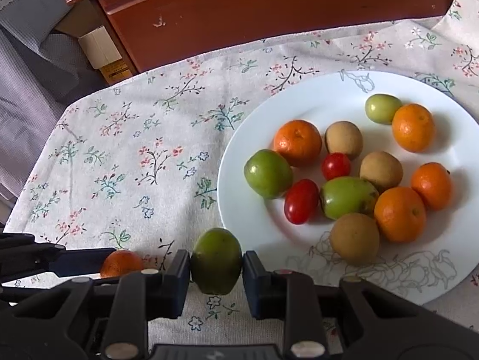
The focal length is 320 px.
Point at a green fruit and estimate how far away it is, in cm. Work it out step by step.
Pixel: (217, 253)
Endpoints: (214, 294), (218, 228)
Size in pixels = √((218 − 214)² + (294 − 228)²) = 66 px
Actual size ≈ 3.1 cm
Distance from the camera = focal length × actual size / size in pixels = 320 × 3.1 / 66 = 15.0 cm
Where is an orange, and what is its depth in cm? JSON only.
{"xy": [399, 209], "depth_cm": 14.7}
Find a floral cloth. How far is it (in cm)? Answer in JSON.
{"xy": [125, 172], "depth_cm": 29.5}
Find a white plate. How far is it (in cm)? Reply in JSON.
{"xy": [425, 269], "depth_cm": 14.0}
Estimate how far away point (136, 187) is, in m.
0.277
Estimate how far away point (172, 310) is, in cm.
9.6
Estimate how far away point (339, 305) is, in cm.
8.5
